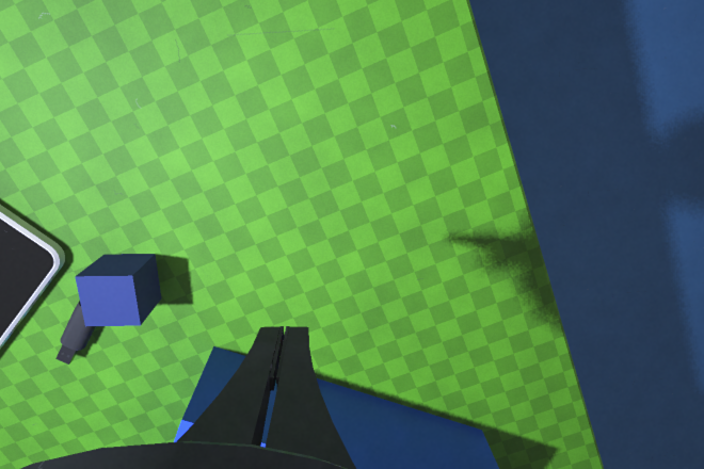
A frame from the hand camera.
**Which way is the block, left or right of the gripper jaws? Reply in plain English.**
Should be left.

**How far ahead along the tool axis is the plug from the TCP, in millimetres? Reply in plain English.**
Approx. 93 millimeters.

**Is the spot at x=25, y=177 inside 80 millimeters of the manipulator's finger tips?**
No

**Distance the end effector must still advance to draw even with the block, in millimetres? Reply in plain English.**
Roughly 75 millimeters ahead of the tips.

**alignment move for the plug, in millimetres? Reply in plain English.**
Shift 132 millimeters left and 64 millimeters down.

